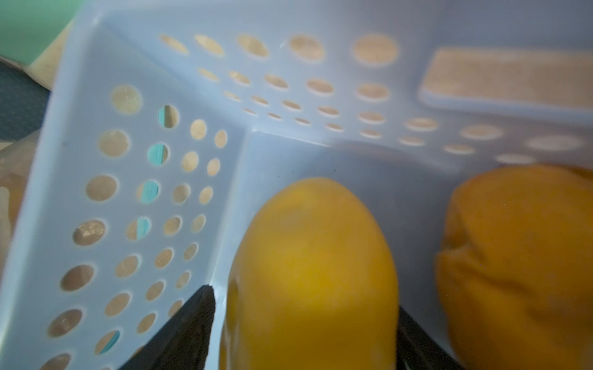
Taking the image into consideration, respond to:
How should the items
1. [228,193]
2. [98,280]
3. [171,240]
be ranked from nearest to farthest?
[98,280]
[171,240]
[228,193]

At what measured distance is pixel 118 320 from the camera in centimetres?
8.2

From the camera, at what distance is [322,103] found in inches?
2.75

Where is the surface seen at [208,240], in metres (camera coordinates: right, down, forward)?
(-0.045, 0.032, 0.115)

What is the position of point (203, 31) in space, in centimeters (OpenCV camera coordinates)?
(-2.2, -3.5, 5.3)

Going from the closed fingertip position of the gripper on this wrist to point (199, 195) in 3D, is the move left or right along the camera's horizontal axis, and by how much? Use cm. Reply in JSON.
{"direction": "left", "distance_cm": 4.5}

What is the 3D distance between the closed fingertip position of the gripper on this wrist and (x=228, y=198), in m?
0.059

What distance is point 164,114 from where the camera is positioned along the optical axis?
7.8cm

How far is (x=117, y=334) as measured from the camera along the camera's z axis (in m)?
0.084

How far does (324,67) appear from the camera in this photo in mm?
52

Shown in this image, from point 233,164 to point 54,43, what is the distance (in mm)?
184

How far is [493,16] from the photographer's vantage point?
30 millimetres

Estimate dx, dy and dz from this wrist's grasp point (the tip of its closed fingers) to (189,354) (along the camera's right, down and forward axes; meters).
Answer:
(-0.038, 0.011, -0.018)

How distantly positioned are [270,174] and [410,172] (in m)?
0.070

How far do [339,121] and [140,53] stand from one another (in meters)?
0.070

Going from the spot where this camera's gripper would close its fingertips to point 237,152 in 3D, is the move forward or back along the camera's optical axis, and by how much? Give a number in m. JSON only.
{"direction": "forward", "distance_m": 0.022}

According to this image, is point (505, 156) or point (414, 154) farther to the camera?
point (414, 154)

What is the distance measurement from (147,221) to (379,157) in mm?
103

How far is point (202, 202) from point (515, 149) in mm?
120

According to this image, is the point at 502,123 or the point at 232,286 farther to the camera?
the point at 232,286

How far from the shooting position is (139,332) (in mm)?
92

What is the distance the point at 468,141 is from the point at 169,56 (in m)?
0.099

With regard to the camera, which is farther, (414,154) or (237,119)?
(237,119)

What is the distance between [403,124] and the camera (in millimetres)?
67

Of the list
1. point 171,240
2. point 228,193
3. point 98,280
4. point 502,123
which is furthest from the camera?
point 228,193

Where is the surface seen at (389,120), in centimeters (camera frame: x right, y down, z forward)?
(3.2, -1.7, 6.7)

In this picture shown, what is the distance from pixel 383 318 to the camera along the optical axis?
66mm
